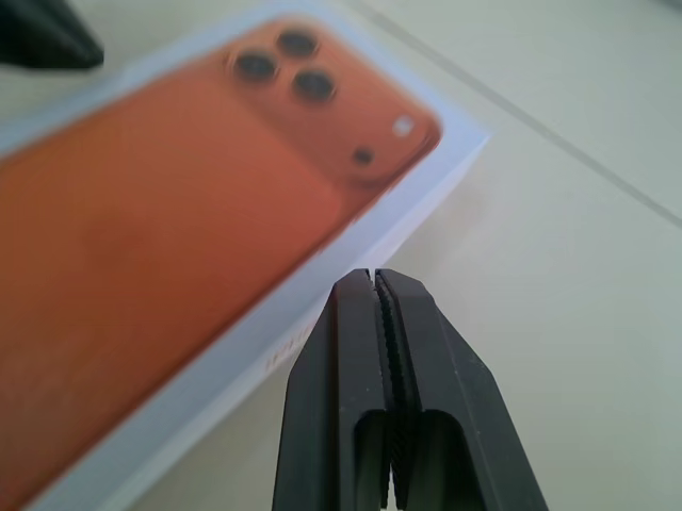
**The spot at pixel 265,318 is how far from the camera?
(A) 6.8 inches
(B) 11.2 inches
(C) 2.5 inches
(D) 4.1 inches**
D

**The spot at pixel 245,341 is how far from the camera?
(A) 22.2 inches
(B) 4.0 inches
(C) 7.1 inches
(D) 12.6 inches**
B

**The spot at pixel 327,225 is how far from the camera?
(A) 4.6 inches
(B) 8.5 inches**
A

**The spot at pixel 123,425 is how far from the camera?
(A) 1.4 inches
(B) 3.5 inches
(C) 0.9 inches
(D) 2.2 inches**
B

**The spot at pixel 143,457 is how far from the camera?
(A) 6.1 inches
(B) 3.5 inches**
B

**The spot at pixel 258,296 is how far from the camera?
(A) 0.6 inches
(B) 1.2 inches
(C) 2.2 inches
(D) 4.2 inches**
D

